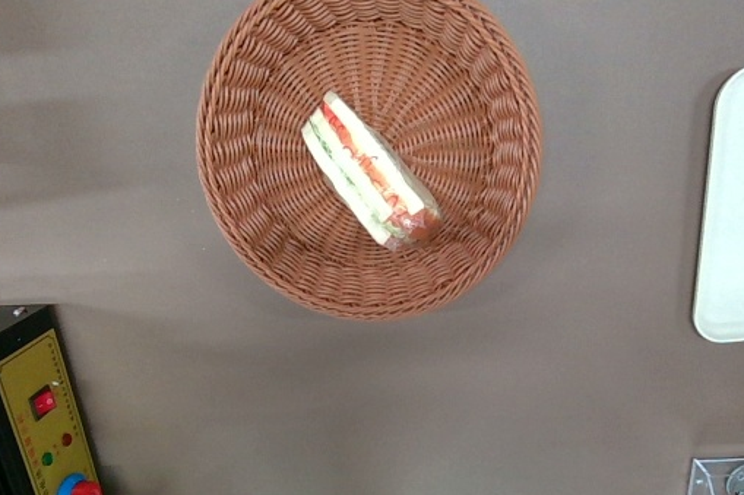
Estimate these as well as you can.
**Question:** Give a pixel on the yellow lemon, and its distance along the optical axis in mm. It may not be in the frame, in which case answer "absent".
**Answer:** absent

**Question:** Looking at the picture, what's the actual width of the sandwich? It may not be in the frame, in which case answer "absent".
**Answer:** The true width of the sandwich is 53 millimeters.

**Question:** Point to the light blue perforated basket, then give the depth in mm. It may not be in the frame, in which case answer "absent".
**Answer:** absent

**Question:** Give the pixel coordinates of the basket. It may not be in the frame, in which case answer "absent".
**Answer:** (260, 194)

